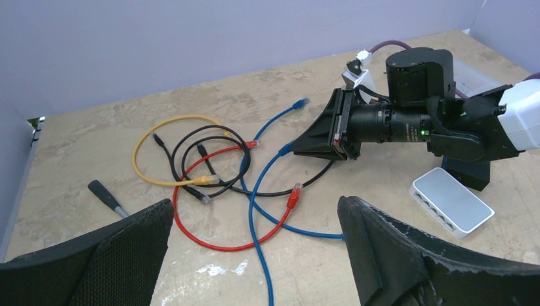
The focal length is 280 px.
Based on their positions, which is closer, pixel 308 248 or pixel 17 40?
pixel 308 248

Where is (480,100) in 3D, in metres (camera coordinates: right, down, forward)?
(0.242, -0.060, 0.311)

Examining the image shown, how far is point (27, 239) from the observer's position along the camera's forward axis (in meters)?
0.426

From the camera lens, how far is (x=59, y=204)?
0.464 m

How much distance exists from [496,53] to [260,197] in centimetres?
74.3

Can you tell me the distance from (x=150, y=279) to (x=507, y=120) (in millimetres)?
349

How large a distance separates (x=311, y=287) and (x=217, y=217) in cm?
17.3

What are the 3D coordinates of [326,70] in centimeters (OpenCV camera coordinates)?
(14.1, -20.5, 68.6)

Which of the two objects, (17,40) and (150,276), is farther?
(17,40)

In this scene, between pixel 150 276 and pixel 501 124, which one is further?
pixel 501 124

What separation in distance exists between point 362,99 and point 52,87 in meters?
0.618

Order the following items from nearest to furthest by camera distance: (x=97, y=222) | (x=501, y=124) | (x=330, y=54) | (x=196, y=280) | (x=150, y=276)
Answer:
(x=150, y=276) → (x=501, y=124) → (x=196, y=280) → (x=97, y=222) → (x=330, y=54)

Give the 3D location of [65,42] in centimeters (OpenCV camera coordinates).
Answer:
(-38.7, -20.9, 53.1)

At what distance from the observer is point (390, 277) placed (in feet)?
0.287

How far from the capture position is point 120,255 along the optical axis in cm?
9.1

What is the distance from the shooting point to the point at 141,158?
522 millimetres

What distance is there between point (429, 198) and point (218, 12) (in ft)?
1.721

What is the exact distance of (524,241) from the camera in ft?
1.289

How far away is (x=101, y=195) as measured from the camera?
458mm

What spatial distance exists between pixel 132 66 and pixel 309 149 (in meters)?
0.434

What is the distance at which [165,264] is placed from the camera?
393mm

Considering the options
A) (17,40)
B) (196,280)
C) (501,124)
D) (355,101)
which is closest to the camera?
(501,124)

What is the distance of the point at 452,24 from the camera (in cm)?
78.2
